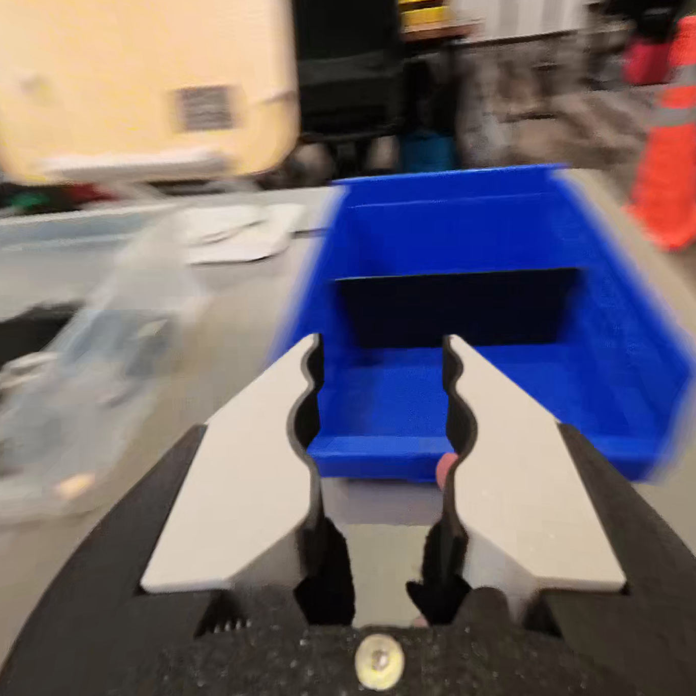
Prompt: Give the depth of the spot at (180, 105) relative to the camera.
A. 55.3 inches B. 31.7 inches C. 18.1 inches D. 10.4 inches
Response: C

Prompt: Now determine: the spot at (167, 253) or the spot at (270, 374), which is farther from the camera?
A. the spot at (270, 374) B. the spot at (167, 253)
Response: B

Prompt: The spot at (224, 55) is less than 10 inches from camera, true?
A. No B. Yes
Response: A

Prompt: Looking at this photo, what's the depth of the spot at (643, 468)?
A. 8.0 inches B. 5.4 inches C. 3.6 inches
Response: A

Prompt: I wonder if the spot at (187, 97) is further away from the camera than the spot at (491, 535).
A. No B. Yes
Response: B

